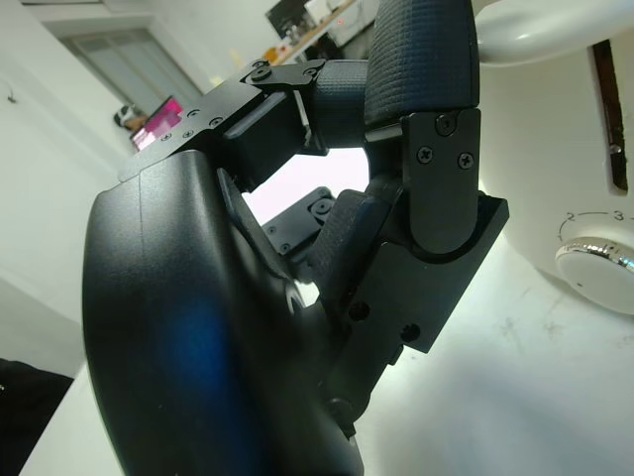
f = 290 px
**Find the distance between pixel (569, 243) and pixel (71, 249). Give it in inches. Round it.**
86 inches

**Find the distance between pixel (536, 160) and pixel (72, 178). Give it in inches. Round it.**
95 inches

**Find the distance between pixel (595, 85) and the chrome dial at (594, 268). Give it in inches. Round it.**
2 inches

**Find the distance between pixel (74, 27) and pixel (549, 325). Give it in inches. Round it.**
142 inches

